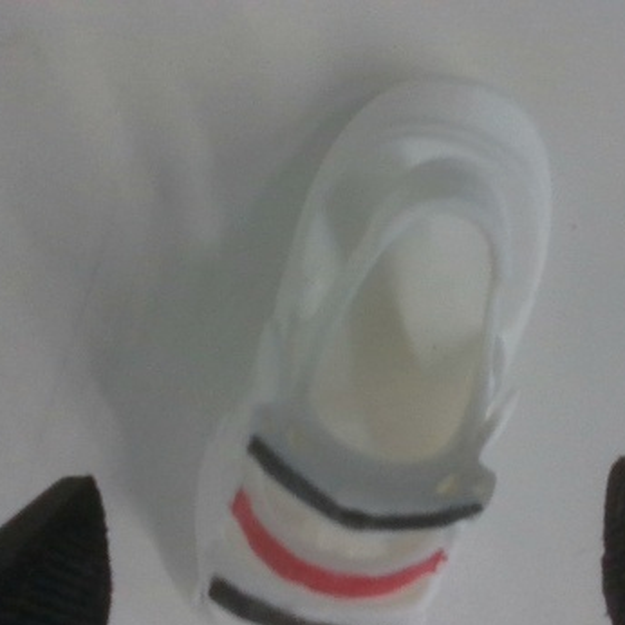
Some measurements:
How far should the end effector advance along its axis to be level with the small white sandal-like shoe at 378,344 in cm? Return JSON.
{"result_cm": 6.7}

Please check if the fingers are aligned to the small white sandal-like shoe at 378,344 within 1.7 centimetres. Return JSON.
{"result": true}

